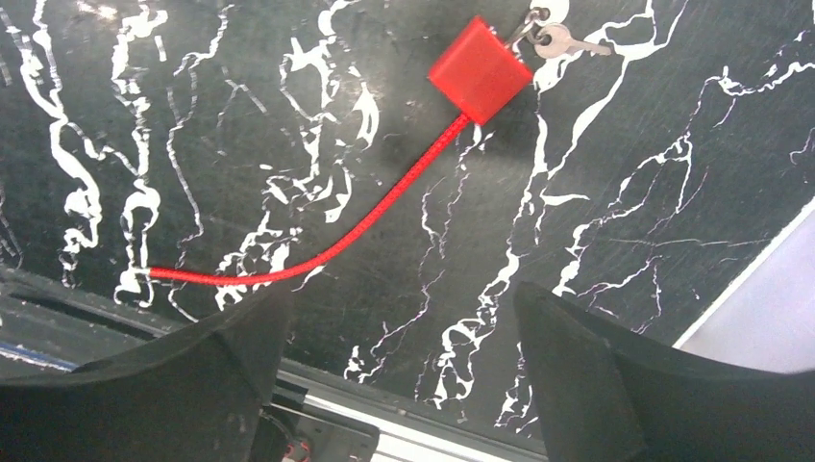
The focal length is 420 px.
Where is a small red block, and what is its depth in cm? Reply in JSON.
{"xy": [480, 74], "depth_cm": 17.2}
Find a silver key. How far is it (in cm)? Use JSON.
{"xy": [561, 45], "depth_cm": 17.8}
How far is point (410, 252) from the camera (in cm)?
24.5
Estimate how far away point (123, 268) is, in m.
0.284
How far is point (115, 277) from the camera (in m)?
0.290
